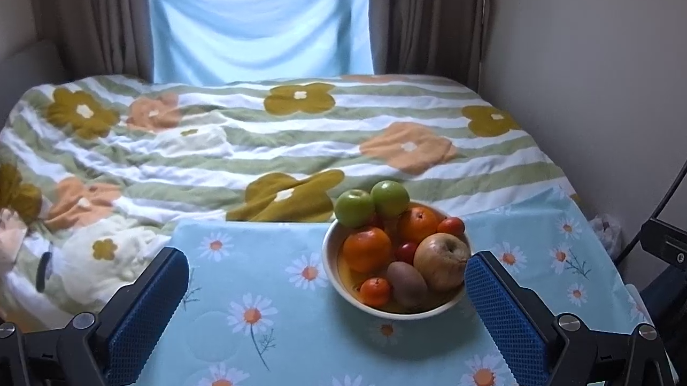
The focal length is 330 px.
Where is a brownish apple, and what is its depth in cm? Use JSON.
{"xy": [441, 255], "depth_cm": 34.8}
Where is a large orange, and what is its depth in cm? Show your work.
Position in the image: (367, 251)
Endpoints: (345, 260), (390, 240)
Span in pixels = √((390 - 345)² + (260 - 240)²) = 49 px
Physical span ≈ 6.1 cm
Distance from the camera = focal length × physical span / span in pixels = 330 × 6.1 / 49 = 41.1 cm
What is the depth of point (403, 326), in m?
0.346
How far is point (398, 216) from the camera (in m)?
0.442
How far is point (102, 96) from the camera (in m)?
1.154
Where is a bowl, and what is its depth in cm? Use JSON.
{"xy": [344, 279], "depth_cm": 39.7}
